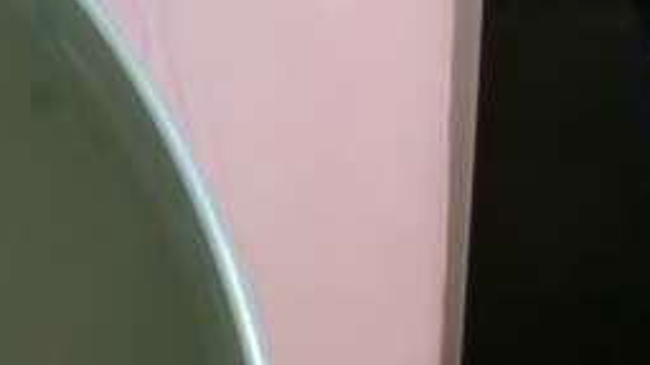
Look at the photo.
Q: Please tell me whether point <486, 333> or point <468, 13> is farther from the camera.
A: point <486, 333>
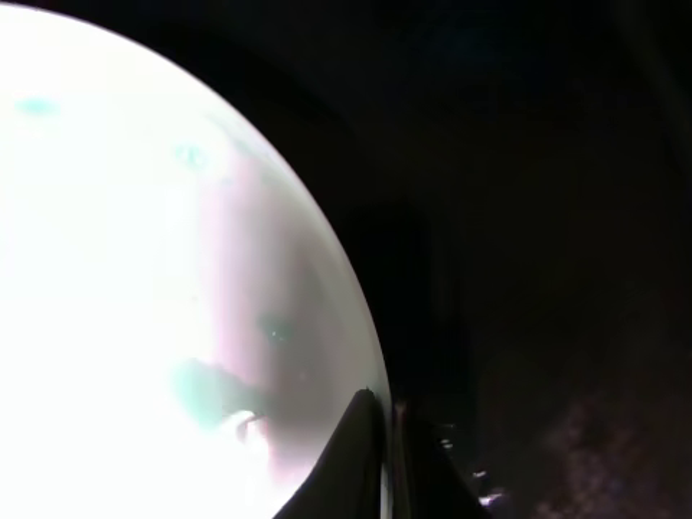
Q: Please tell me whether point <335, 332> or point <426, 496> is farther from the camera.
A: point <335, 332>
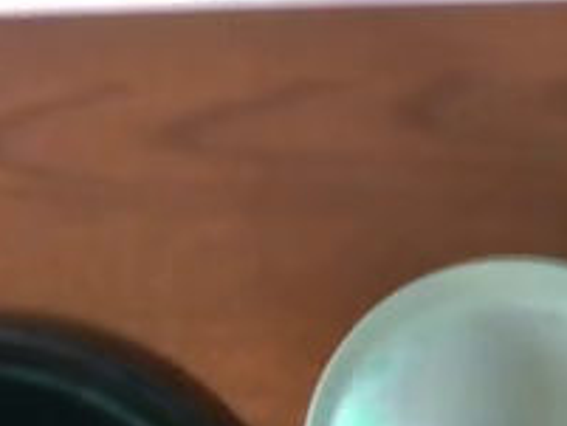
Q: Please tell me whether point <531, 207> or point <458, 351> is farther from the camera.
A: point <531, 207>
